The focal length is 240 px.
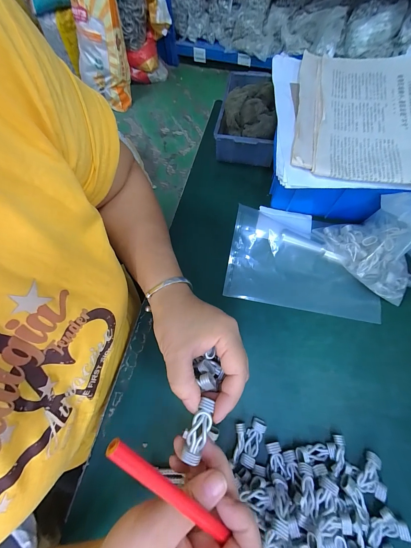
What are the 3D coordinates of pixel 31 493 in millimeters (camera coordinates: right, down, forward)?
(-126, 159, 175)

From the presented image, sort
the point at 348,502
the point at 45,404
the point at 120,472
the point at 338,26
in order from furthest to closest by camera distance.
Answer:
the point at 338,26 > the point at 120,472 > the point at 348,502 > the point at 45,404

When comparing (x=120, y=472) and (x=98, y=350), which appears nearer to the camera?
(x=98, y=350)

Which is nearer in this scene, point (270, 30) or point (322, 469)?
point (322, 469)

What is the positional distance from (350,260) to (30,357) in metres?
0.342

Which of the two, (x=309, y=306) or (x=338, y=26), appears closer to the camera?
(x=309, y=306)

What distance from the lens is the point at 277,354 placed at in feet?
0.955

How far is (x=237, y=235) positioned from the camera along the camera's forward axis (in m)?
0.322

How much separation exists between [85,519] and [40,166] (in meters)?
0.328

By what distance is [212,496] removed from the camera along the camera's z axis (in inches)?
6.40

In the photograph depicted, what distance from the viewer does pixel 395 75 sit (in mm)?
287

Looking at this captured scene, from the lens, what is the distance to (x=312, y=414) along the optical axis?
269mm

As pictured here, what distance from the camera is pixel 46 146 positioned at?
5.73 inches

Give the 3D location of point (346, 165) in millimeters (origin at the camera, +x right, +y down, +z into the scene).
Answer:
(156, -120, 257)

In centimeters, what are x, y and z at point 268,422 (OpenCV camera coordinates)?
(7.2, 16.6, 26.8)

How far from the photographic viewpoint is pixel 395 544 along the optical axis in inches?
8.94

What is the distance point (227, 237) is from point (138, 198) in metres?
0.124

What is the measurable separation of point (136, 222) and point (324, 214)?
0.856 feet

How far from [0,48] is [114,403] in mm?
311

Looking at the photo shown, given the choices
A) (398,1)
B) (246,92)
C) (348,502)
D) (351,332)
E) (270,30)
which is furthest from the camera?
(270,30)

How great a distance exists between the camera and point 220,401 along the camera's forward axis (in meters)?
0.192

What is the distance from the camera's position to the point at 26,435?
0.168 metres

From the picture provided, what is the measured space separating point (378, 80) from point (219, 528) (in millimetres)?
479
